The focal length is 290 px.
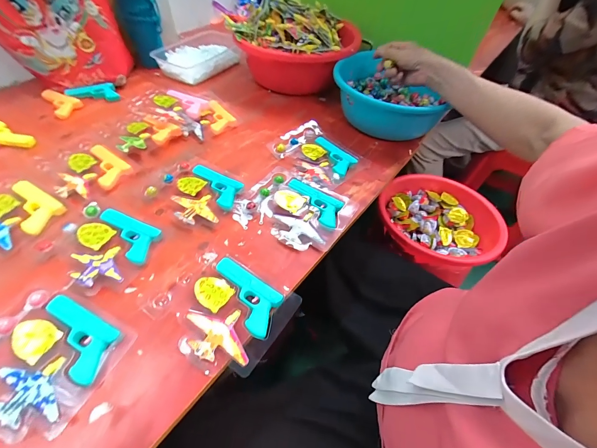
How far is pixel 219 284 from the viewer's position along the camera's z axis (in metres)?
0.389

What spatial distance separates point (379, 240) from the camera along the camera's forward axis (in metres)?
0.782

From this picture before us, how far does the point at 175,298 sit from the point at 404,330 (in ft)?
1.092

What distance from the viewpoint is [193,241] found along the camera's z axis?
0.451 meters

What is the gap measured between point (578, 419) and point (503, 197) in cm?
166.8

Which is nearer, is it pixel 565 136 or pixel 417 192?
pixel 565 136

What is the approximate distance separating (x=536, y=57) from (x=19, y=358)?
137.0 centimetres

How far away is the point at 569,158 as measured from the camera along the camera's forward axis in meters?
0.293

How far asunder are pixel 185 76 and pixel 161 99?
181 millimetres

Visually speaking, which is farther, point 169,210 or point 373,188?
point 373,188

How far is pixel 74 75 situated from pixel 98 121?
0.165m

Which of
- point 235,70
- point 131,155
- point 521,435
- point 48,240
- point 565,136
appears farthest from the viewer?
point 235,70

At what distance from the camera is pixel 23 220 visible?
44.8 cm

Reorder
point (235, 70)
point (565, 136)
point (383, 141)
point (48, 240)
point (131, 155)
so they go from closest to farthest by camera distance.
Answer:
point (565, 136) → point (48, 240) → point (131, 155) → point (383, 141) → point (235, 70)

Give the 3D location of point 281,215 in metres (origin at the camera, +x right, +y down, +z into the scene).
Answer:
(-0.029, -0.015, 0.480)

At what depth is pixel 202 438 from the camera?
40.0cm

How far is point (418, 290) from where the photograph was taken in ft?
1.674

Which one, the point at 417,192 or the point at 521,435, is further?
the point at 417,192

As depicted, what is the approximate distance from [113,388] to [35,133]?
0.590 m

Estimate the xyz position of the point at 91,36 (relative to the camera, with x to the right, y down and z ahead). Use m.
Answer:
(-0.483, -0.438, 0.669)

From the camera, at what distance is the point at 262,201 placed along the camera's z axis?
1.657 ft

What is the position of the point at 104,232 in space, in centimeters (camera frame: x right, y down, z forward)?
(-29.5, 1.3, 43.4)

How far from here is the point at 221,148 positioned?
0.605 meters
